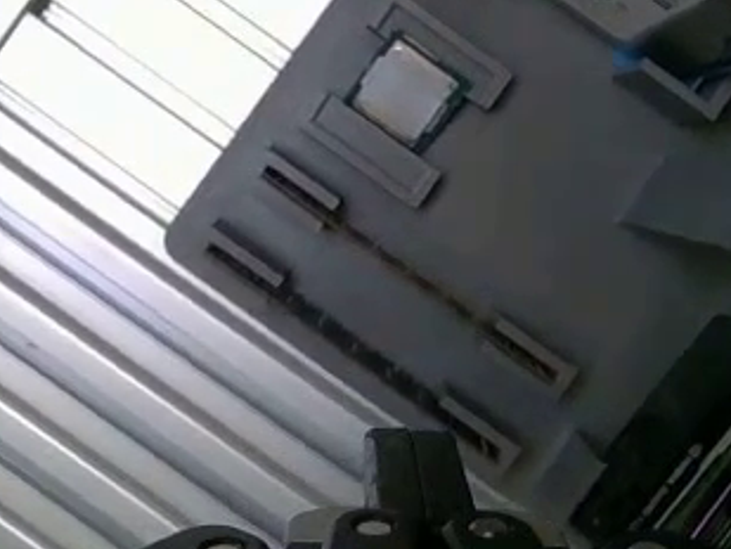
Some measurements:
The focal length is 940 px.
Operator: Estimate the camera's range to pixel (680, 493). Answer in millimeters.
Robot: Approx. 311 millimeters.
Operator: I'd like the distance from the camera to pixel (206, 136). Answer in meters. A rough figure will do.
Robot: Approx. 0.37 meters.
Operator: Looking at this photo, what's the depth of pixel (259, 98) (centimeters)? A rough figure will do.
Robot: Approx. 37 centimeters.
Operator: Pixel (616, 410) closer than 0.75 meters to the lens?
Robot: Yes.
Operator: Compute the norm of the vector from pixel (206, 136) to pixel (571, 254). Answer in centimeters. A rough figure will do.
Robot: Approx. 15 centimeters.
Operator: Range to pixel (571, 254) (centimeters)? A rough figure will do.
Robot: Approx. 37 centimeters.
